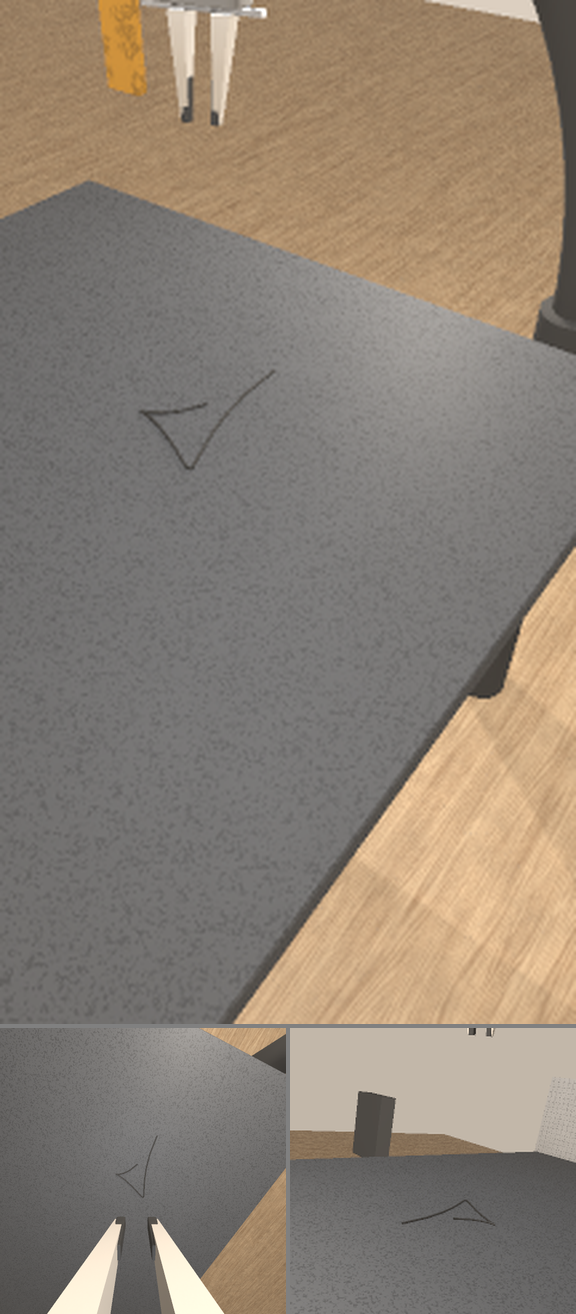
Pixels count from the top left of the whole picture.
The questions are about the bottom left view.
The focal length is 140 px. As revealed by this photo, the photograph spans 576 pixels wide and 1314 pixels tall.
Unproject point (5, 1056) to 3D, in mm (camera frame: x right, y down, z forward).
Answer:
(-335, -278, 319)

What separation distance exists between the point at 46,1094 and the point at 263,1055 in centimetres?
59.8

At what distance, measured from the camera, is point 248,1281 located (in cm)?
162.9

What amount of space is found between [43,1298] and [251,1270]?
6.499ft

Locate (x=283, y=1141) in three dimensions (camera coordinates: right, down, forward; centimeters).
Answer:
(38.9, -8.4, 40.2)

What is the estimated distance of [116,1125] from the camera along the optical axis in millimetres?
375

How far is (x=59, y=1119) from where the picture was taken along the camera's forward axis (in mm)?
366

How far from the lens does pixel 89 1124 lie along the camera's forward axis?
0.372m

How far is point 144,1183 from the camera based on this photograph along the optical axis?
0.425 meters

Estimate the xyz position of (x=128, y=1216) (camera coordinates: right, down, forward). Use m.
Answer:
(-0.049, 0.154, 0.464)

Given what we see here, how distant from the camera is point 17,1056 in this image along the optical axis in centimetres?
32.0

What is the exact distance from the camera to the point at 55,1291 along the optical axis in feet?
1.854

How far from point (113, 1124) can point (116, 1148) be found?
66 mm

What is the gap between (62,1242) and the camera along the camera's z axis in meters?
0.490

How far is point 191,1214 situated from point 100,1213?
0.303 meters

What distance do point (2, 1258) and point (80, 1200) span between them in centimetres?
42.4

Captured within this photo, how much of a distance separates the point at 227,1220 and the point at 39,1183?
0.627m

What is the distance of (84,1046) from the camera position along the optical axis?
0.320 meters

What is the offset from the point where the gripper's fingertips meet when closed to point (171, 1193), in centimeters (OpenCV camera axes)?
(9.4, 2.8, 32.2)
